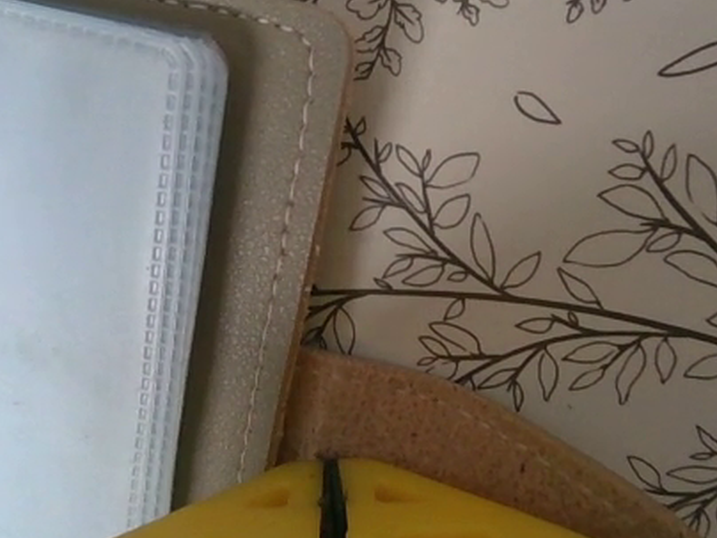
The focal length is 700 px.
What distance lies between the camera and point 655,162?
0.077 meters

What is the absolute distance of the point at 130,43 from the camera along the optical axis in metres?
0.074

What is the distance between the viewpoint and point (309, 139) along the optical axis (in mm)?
79

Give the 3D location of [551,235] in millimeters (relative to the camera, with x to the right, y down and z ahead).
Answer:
(22, -4, 82)

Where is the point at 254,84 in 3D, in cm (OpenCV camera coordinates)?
(-1.2, -2.1, 7.9)

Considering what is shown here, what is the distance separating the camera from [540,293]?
83 mm

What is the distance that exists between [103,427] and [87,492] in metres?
0.011

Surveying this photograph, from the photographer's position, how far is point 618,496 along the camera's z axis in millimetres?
85

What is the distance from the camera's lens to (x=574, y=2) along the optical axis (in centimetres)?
7.5

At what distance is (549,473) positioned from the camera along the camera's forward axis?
8.5 cm

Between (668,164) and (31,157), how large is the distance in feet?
0.239

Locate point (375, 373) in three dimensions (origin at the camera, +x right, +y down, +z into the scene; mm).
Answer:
(2, 13, 88)

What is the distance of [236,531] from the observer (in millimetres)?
72

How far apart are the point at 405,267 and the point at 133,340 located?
34 mm

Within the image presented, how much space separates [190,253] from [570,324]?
4.5 centimetres

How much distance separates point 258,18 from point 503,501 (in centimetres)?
6.5

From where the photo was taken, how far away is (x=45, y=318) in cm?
8.5

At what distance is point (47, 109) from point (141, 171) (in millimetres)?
14
